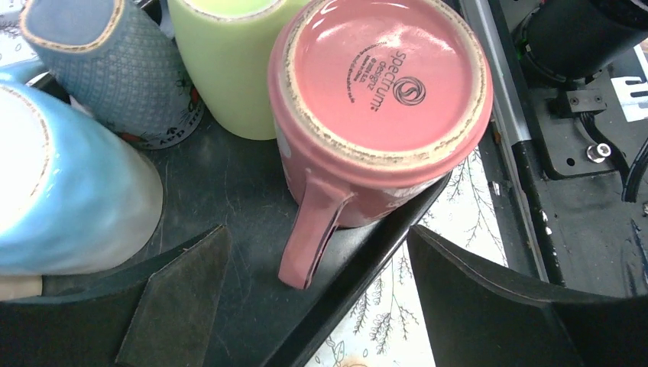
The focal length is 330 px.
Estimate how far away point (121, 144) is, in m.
0.181
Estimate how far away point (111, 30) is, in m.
0.148
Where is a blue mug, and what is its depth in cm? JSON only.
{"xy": [82, 183], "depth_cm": 14.0}
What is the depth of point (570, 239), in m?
0.226
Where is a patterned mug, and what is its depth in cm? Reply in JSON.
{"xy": [104, 49], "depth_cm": 14.8}
